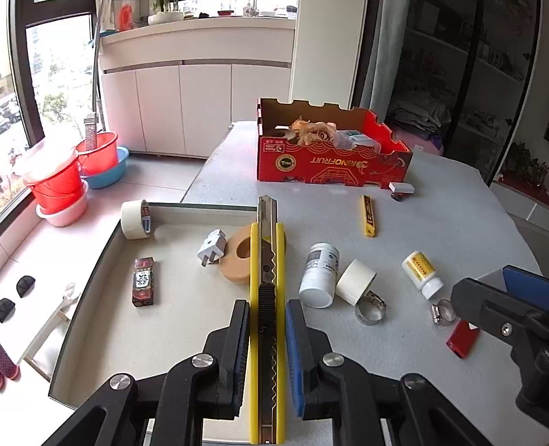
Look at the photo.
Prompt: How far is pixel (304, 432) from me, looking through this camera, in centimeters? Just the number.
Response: 18.8

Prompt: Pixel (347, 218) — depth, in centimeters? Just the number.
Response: 42.6

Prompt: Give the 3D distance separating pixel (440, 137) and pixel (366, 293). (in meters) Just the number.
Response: 1.153

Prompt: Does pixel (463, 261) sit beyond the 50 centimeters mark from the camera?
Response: no

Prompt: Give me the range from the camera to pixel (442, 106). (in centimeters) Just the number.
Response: 105.5

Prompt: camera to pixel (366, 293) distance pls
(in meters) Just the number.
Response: 0.304

